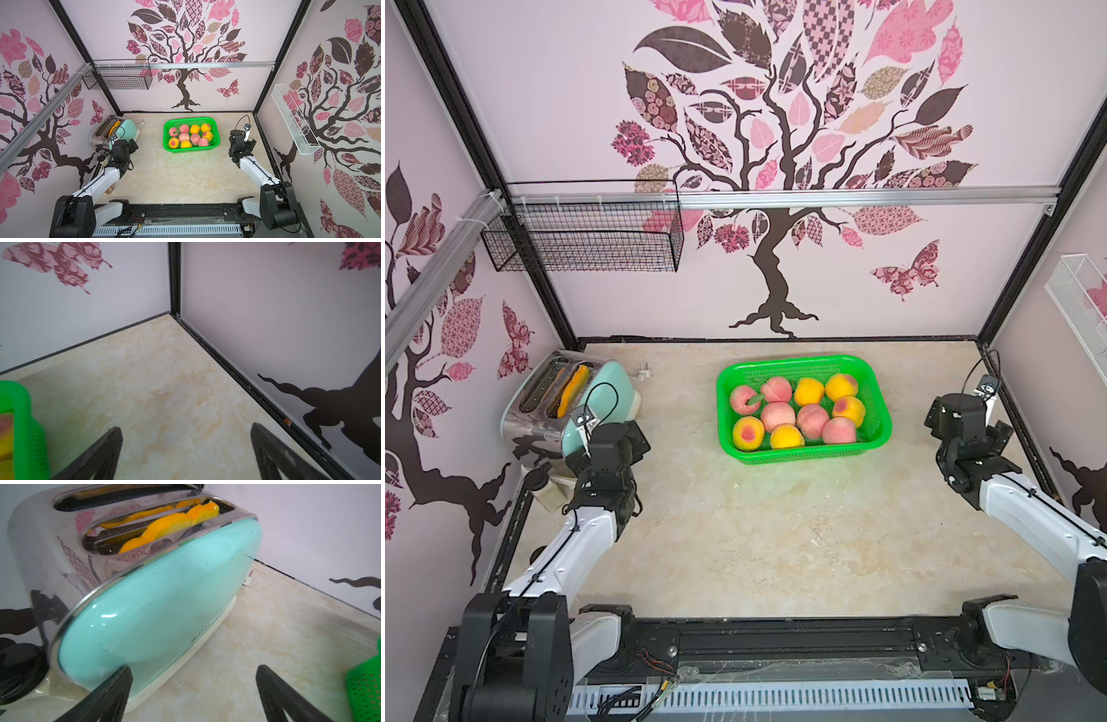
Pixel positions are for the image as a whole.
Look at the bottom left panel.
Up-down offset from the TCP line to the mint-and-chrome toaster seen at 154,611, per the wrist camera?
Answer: 4.1 centimeters up
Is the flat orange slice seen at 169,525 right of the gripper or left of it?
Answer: Left
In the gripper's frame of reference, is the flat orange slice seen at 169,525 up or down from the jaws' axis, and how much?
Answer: 8.9 centimeters up
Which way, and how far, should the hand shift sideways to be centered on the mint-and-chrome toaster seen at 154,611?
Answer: 2.5 centimeters to the left
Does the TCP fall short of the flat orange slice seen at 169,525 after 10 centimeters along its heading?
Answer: No
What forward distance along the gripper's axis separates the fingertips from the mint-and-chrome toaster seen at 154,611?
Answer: 1.3 centimeters
